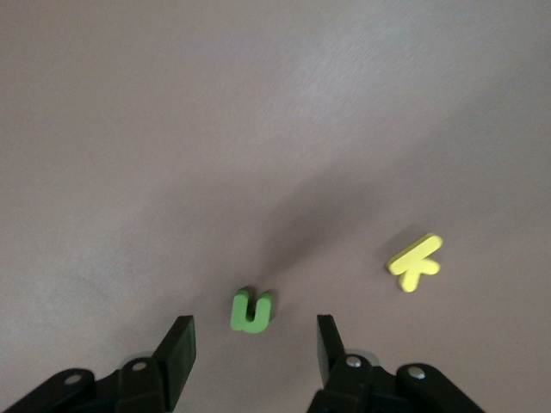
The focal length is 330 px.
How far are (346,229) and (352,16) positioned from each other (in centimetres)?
12.1

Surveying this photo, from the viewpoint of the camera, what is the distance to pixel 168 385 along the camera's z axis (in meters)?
0.12

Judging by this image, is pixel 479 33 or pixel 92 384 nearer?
pixel 92 384

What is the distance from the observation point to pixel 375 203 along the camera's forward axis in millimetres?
199

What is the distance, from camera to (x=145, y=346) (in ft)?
0.72

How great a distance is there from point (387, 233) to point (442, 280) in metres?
0.05

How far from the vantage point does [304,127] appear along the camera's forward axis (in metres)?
0.19

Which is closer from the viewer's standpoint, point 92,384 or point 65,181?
point 92,384

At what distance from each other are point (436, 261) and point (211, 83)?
0.561 feet

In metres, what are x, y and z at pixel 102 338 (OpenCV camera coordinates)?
(-0.116, 0.087, 0.219)

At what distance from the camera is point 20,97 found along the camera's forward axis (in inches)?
7.73

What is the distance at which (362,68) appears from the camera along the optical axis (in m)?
0.19

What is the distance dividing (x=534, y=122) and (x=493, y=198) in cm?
4.8

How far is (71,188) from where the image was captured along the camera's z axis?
0.20 m

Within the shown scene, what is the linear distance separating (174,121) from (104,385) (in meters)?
0.14

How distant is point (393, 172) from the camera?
0.643 ft

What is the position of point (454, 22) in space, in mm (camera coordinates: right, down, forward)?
(98, -102, 182)

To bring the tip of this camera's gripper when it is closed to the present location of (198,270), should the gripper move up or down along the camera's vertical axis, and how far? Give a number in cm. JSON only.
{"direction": "up", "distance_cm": 2.0}

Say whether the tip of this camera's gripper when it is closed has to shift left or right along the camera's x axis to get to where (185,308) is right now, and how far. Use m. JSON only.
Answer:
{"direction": "left", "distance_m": 0.048}

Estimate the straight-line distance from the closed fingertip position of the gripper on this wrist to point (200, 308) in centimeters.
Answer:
6.3

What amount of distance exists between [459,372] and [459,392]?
0.474 ft

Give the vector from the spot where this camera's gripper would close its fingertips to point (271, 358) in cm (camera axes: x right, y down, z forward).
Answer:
(0.7, 3.8, 5.3)

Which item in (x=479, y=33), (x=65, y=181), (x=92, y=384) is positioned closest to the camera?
(x=92, y=384)

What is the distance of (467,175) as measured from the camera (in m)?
0.20

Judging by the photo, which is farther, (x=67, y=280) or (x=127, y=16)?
(x=67, y=280)

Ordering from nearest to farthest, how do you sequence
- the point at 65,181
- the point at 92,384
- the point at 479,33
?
the point at 92,384
the point at 479,33
the point at 65,181

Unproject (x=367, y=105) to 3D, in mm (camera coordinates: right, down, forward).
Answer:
(52, -59, 191)
